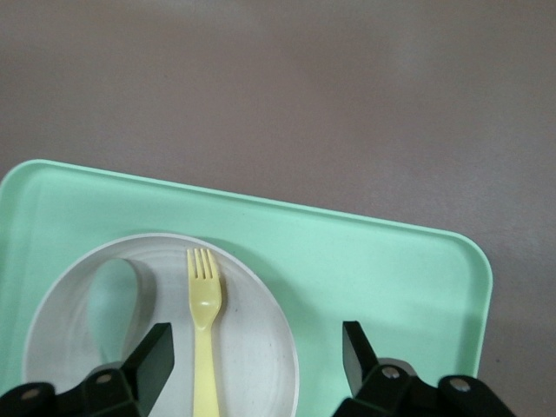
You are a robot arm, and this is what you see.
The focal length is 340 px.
Query: Using column numbers that increase to the right, is the column of the spoon at (113, 293) the smaller number compared with the fork at (205, 291)? Format: JSON
Result: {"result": "yes"}
Query: If you guide a person sharing the camera's view toward the tray at (415, 284) by clock directions, with 12 straight ahead, is it closer to 9 o'clock or 3 o'clock? Format: JSON
Result: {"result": "3 o'clock"}
Query: If the fork at (205, 291) were moved slightly leftward in the frame, would it get farther from the spoon at (113, 293) in the image? Format: JSON
Result: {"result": "no"}
